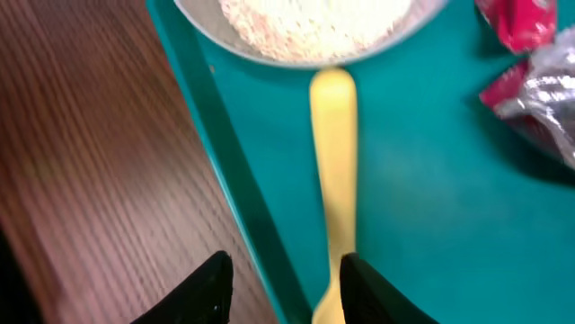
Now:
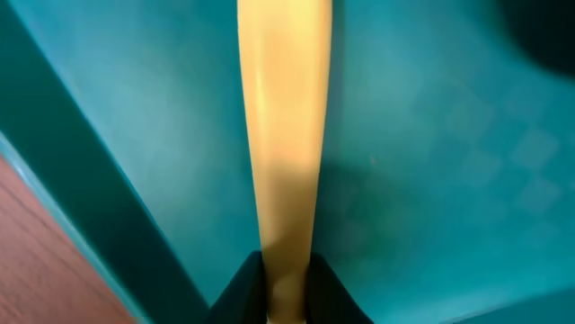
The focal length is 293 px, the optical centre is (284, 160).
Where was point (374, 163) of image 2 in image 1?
[436, 239]
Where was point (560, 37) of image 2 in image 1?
[537, 164]
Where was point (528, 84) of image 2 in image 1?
[527, 190]
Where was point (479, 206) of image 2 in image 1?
[518, 272]
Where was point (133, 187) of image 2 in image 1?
[287, 254]
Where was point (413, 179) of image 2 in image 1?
[465, 251]
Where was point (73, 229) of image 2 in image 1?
[263, 274]
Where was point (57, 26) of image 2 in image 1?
[263, 167]
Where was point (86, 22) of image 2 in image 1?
[277, 165]
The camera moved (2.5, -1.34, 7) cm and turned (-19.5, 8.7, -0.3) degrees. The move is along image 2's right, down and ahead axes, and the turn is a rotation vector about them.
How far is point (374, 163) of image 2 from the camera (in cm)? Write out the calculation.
In image 1: (436, 239)
Lens distortion: small
Without the rotation = (436, 239) rotated by (19.5, -8.7, 0.3) degrees = (379, 136)
Disparity in y = 136 - 163 = -27 px
Pixels from centre = 136 - 160 = -24 px
Depth = (focal length * move down - pixels from centre * move ahead) / disparity = (293 * (-1.34) - (-24) * 7) / (-27) = (-392.62 - (-168)) / (-27) = -224.62 / (-27) = 8.3 cm
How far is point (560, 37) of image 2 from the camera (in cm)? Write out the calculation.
In image 1: (537, 164)
Lens distortion: small
Without the rotation = (537, 164) rotated by (19.5, -8.7, 0.3) degrees = (478, 67)
Disparity in x = 478 - 560 = -82 px
Pixels from centre = 478 - 284 = 194 px
Depth = (focal length * move right - pixels from centre * move ahead) / disparity = (293 * 2.5 - 194 * 7) / (-82) = (732.5 - 1358) / (-82) = -625.5 / (-82) = 7.6 cm
